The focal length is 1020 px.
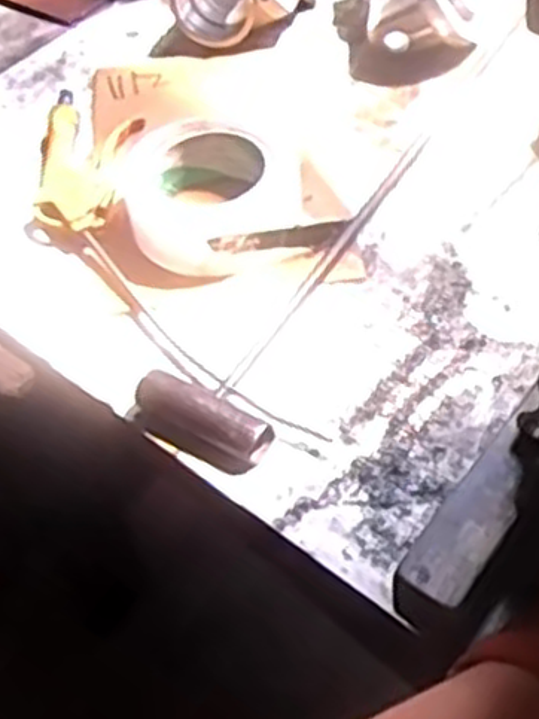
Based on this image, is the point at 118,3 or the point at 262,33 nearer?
the point at 262,33

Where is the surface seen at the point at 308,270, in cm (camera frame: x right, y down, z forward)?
(2.7, -6.0, 67.2)

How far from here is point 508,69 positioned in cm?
79.1

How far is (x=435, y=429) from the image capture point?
59.2cm

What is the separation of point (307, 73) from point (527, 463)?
449mm

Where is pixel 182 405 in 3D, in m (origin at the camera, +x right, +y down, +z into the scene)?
(-0.050, 0.026, 0.600)

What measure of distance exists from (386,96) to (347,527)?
39.0 centimetres

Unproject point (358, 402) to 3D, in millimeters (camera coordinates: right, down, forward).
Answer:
(53, 25, 607)

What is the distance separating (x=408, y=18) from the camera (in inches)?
31.06

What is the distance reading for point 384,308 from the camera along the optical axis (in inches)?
25.70

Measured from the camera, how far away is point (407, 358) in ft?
2.055

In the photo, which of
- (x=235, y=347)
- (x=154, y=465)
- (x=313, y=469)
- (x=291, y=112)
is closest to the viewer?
(x=313, y=469)

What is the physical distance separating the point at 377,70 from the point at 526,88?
12.3 centimetres

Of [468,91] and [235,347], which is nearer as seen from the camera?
[235,347]

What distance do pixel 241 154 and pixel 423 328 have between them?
0.636 ft

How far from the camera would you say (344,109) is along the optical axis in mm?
779

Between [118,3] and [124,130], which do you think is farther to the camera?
[118,3]

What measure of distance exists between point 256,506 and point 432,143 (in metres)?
0.325

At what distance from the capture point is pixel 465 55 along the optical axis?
809mm

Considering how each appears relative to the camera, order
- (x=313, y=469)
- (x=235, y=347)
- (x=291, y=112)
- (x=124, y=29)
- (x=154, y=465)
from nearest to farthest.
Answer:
(x=313, y=469)
(x=235, y=347)
(x=291, y=112)
(x=124, y=29)
(x=154, y=465)

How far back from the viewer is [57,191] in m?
0.736

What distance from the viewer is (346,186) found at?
72.3cm

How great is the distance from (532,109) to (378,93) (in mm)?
124
